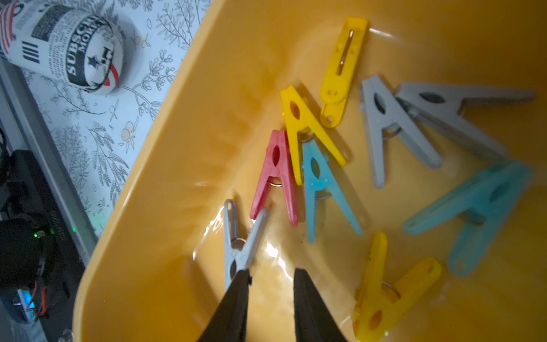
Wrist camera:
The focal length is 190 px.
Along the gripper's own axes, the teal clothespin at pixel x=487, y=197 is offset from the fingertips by 3.9 inches right, 1.5 inches up and 0.5 inches forward.
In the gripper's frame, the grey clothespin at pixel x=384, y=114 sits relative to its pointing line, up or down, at 2.6 inches up.
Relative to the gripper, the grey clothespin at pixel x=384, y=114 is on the right.
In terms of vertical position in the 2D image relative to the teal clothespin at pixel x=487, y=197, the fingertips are further down.
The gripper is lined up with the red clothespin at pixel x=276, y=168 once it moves 0.1 inches right and 1.5 inches up.
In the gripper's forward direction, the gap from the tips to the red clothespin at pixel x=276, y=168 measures 1.7 inches.
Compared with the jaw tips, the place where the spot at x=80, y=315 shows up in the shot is lower.
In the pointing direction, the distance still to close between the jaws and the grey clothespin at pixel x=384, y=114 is 1.7 inches.
